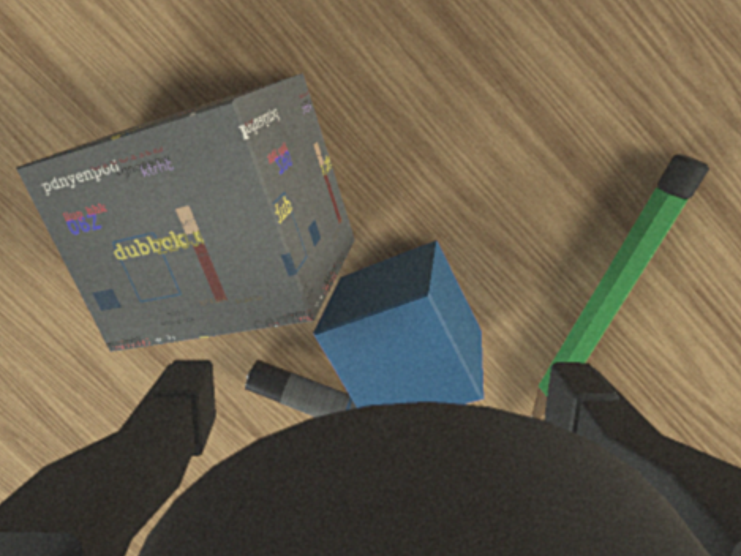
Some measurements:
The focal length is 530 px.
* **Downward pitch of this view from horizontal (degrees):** 61
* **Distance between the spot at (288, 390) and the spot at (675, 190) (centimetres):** 16.3
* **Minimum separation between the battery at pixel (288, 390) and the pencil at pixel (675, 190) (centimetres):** 7.0
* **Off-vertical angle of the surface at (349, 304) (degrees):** 0
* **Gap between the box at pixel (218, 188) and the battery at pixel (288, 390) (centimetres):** 4.5
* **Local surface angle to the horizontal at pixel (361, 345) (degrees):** 0
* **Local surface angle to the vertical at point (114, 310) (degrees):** 90
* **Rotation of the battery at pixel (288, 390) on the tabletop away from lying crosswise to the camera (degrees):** 17
